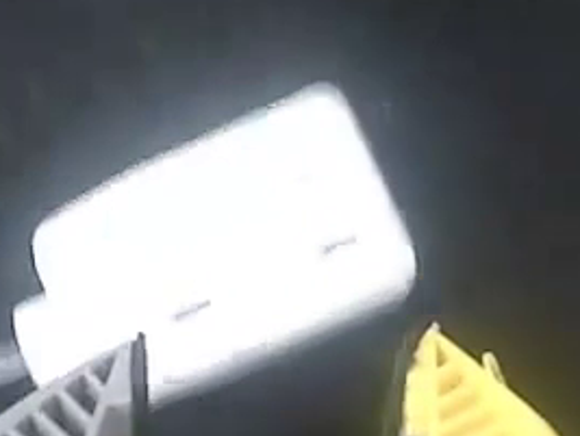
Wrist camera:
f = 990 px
Need depth of the socket at pixel [224, 241] from the camera. [centimeters] Number only.
Answer: 15.2
How far does the spot at pixel [161, 42] lie from the point of view of this shot? [centimeters] Number only.
Answer: 17.2
How far does the spot at pixel [520, 144] lie from the point of view of this shot? [centimeters] Number only.
Answer: 16.8
Can you tell how far the spot at pixel [307, 81] is from the camera? [centimeters] Number only.
Answer: 17.0
Straight-line distance, the spot at pixel [205, 287] to the socket at pixel [224, 241]? [centimeters] Number only.
Answer: 0.8
How far is the spot at pixel [1, 400] from where the picture was taken? [centimeters] Number only.
Answer: 15.6
Quick one: depth of the spot at pixel [309, 150]? [centimeters] Number only.
Answer: 15.6
